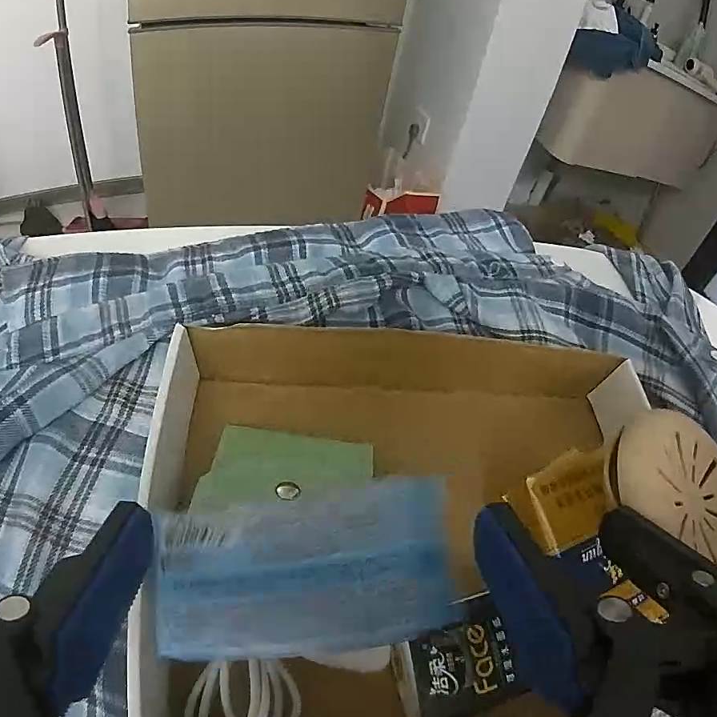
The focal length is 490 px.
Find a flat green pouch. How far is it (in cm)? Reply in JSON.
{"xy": [287, 473], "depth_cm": 20.0}
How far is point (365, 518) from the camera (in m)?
0.12
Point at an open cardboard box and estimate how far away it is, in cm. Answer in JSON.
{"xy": [399, 373], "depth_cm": 24.2}
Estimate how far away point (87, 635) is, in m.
0.07
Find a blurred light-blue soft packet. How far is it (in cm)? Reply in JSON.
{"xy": [303, 569], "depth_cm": 11.0}
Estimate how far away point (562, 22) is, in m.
0.84
